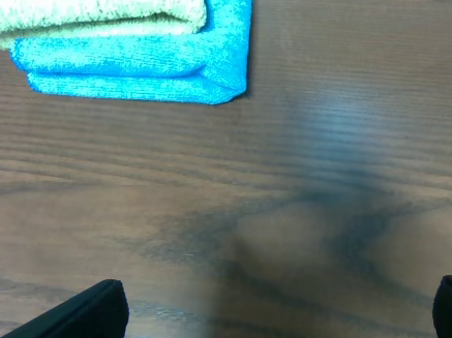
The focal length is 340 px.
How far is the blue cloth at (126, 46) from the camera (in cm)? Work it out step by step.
Actual span ≈ 14.7 cm
Edge pixels: (12, 46), (247, 46)
Apparent span = 247 − 12 = 235 px
Distance = focal length × actual span / apparent span = 340 × 14.7 / 235 = 21.3 cm
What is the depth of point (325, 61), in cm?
25.6
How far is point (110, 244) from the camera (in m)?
0.199
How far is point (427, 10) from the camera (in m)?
0.278
